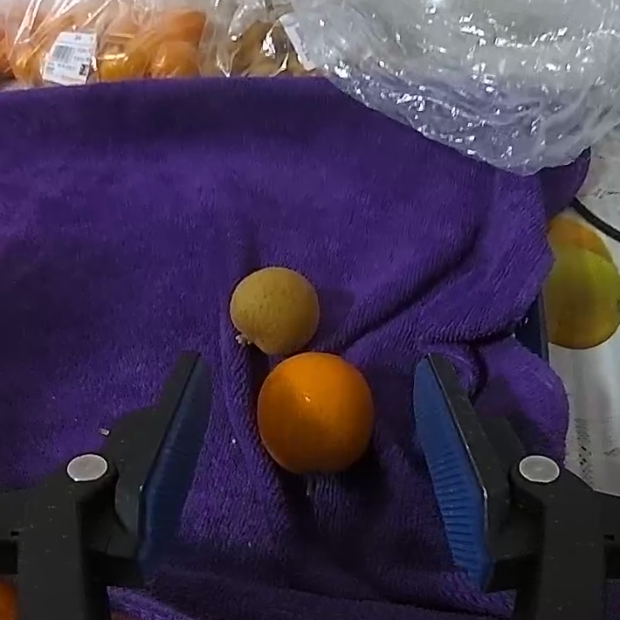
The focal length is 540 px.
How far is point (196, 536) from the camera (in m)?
0.13
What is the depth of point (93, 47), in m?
0.31
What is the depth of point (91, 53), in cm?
31.5
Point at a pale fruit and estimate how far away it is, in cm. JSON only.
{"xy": [274, 312], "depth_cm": 15.9}
